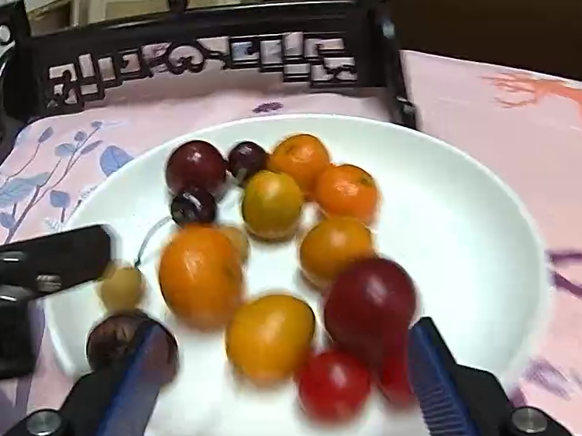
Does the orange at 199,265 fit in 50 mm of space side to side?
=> Yep.
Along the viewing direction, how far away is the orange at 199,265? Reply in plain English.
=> The orange at 199,265 lies at roughly 206 mm from the camera.
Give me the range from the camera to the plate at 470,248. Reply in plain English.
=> The image puts the plate at 470,248 at a depth of 254 mm.
